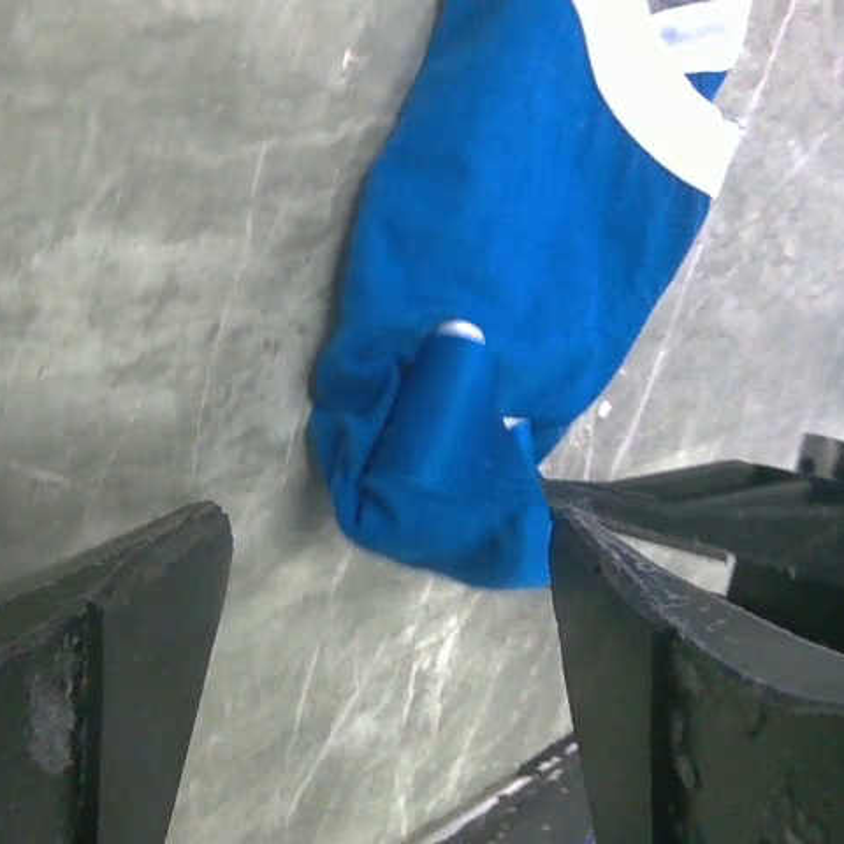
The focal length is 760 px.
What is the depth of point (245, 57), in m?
0.13
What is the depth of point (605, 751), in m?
0.10
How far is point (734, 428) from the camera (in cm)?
36.2
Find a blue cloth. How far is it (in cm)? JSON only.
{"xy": [526, 227], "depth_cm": 16.8}
